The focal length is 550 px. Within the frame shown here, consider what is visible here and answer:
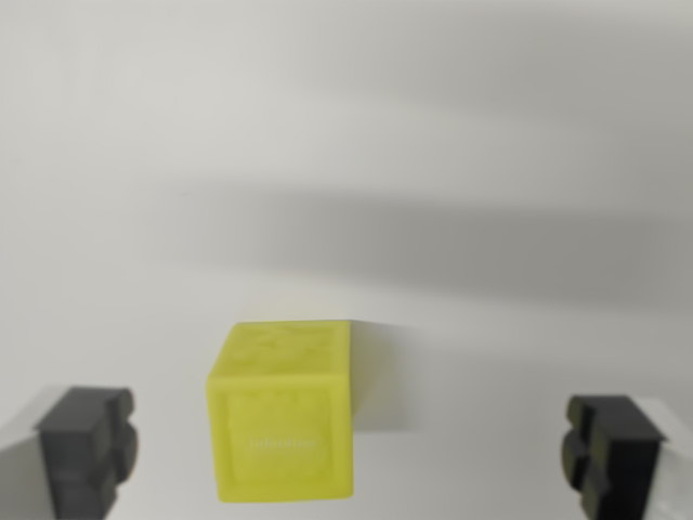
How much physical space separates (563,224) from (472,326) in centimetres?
6.2

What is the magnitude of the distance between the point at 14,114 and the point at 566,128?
0.231m

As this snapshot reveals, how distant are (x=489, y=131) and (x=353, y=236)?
7.4 centimetres

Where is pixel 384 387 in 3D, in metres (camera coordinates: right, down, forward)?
(0.015, 0.061, 0.268)

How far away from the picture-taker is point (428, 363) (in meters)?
0.264

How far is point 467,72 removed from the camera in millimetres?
226

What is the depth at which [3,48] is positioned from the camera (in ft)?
0.728

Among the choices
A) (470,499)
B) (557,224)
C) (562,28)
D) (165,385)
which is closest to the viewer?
(562,28)

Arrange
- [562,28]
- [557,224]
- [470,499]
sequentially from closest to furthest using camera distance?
[562,28]
[557,224]
[470,499]

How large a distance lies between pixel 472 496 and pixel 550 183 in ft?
0.541

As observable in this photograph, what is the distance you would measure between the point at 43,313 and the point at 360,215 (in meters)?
0.152

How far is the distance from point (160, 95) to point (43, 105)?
49mm

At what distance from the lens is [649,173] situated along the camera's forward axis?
0.785 ft

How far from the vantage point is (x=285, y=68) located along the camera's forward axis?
8.87 inches

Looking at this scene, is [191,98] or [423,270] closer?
[191,98]

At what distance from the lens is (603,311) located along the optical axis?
258 millimetres

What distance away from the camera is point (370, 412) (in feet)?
0.891

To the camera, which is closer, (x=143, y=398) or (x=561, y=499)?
(x=143, y=398)

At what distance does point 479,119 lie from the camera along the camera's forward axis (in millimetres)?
232

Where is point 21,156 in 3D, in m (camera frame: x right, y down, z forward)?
(-0.141, -0.045, 0.234)

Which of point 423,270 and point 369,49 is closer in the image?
point 369,49

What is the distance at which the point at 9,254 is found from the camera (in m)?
0.246

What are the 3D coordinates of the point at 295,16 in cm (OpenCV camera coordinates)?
(-2.4, -9.8, 22.0)
